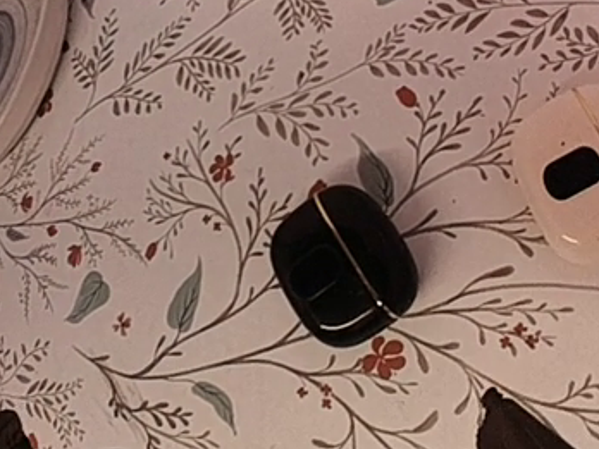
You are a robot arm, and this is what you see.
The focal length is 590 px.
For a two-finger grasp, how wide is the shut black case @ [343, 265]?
4.4 centimeters
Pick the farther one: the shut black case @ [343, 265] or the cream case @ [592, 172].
The shut black case
